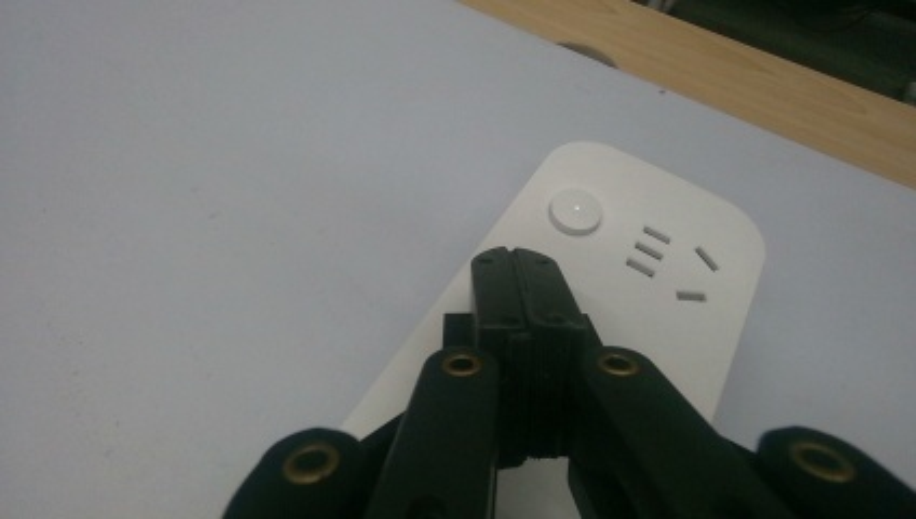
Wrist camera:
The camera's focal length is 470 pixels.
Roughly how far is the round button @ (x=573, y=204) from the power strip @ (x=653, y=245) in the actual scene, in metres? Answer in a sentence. The actual distance between the round button @ (x=573, y=204) and the power strip @ (x=653, y=245) is close to 0.024 metres.
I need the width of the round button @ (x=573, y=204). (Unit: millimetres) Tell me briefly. In reality, the round button @ (x=573, y=204) is 15 millimetres wide.
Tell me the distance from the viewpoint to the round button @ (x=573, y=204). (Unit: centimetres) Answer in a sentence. Relative to the camera, the round button @ (x=573, y=204) sits at a depth of 13.1 centimetres.
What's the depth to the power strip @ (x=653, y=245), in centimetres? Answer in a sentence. From the viewpoint of this photo, the power strip @ (x=653, y=245) is 12.8 centimetres away.
